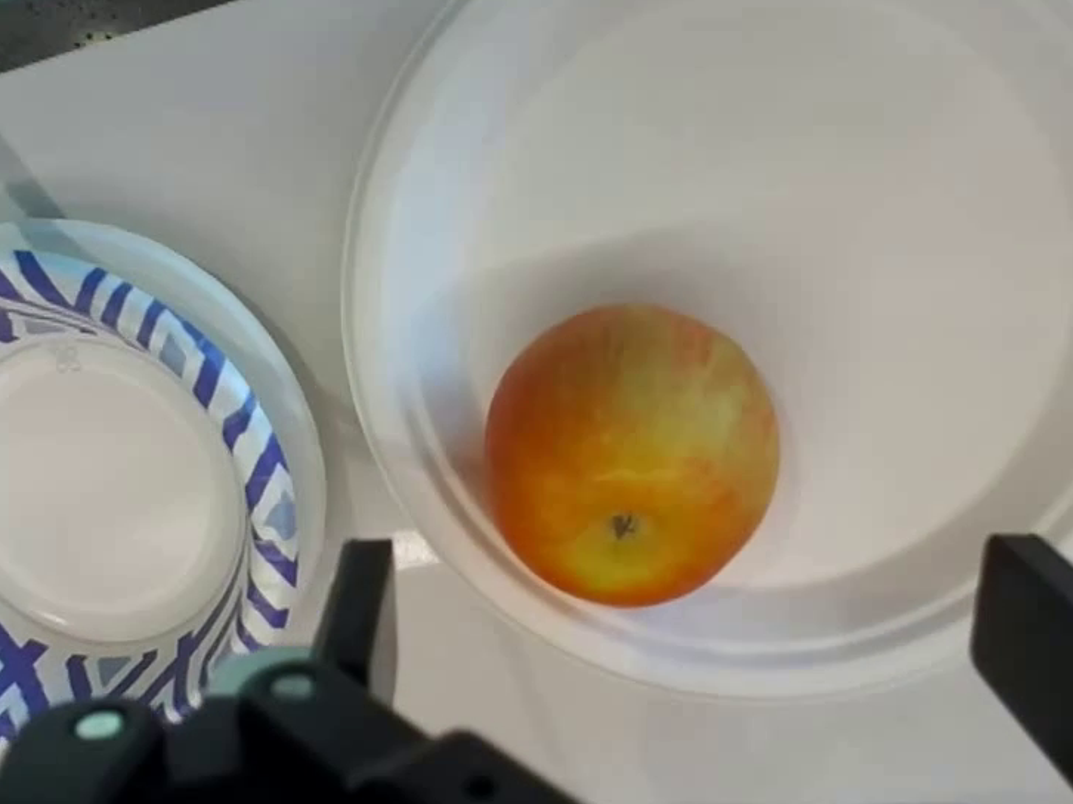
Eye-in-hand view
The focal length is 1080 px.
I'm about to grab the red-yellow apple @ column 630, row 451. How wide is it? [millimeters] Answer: The red-yellow apple @ column 630, row 451 is roughly 73 millimeters across.
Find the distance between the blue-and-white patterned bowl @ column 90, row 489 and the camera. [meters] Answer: The depth of the blue-and-white patterned bowl @ column 90, row 489 is 0.340 meters.
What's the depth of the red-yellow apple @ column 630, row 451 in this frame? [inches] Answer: The camera is separated from the red-yellow apple @ column 630, row 451 by 9.9 inches.
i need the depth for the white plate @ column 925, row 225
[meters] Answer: From the lens, the white plate @ column 925, row 225 is about 0.284 meters away.
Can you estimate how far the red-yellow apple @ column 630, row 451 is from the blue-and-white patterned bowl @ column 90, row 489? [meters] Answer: The distance of the blue-and-white patterned bowl @ column 90, row 489 from the red-yellow apple @ column 630, row 451 is about 0.181 meters.
